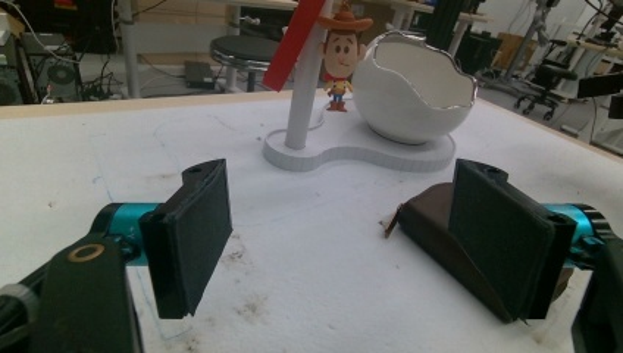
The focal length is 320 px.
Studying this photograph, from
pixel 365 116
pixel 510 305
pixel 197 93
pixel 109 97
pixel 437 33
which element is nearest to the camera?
pixel 510 305

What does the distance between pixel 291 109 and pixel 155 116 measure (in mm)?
152

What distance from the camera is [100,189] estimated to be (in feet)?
0.75

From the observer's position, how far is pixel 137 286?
171 millimetres

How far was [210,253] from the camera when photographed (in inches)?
3.33

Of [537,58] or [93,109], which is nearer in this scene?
[93,109]

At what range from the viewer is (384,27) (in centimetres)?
229.0

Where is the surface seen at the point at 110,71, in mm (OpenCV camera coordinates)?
(-1108, -581, 1747)

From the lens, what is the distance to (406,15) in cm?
224.7

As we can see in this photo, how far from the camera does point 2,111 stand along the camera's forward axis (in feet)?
0.95

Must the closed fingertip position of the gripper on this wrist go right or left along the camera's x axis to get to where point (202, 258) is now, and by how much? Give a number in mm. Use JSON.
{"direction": "left", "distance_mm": 37}

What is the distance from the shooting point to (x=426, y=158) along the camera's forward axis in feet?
1.14

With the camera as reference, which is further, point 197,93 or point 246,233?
point 197,93

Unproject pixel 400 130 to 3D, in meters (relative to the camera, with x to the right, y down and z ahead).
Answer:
(0.092, -0.048, 0.332)

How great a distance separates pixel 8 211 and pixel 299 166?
0.20 metres

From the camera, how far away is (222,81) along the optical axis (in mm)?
2082

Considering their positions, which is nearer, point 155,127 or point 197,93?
point 155,127

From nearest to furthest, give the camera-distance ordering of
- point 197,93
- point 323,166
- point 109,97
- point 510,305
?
point 510,305 → point 323,166 → point 109,97 → point 197,93

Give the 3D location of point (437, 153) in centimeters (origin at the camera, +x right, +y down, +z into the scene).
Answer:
(14.3, -2.6, 36.2)

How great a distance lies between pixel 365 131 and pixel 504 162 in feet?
0.66

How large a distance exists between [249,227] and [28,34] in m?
1.63

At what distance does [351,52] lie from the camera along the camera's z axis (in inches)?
9.58

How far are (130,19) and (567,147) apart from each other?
1.71 meters

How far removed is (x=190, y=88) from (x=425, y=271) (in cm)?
200.8

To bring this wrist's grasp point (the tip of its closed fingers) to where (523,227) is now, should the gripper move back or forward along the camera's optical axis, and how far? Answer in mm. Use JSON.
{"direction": "back", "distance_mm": 40}

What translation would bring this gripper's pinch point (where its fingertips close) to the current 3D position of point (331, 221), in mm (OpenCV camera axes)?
(6, 27, 135)

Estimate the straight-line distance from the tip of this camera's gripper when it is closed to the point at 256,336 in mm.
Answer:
95
